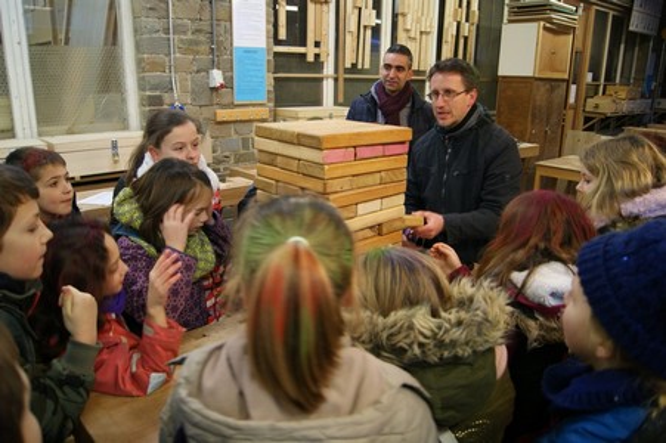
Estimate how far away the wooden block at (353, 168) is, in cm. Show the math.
Endpoints: (299, 171), (406, 164)
Real size ≈ 29.9 cm
Apparent size = √((406 − 299)² + (171 − 164)²) = 107 px
Focal length ≈ 530 px
Depth = focal length × real size ÷ apparent size = 530 × 29.9 ÷ 107 = 148.1 cm
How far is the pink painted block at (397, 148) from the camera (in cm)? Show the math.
Endpoints: (383, 150), (409, 147)
Real size ≈ 7.8 cm
Apparent size = √((409 − 383)² + (150 − 147)²) = 26 px
Depth = focal length × real size ÷ apparent size = 530 × 7.8 ÷ 26 = 159.0 cm
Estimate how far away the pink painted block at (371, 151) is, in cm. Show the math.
Endpoints: (355, 153), (383, 150)
Real size ≈ 8.1 cm
Apparent size = √((383 − 355)² + (153 − 150)²) = 28 px
Depth = focal length × real size ÷ apparent size = 530 × 8.1 ÷ 28 = 153.3 cm
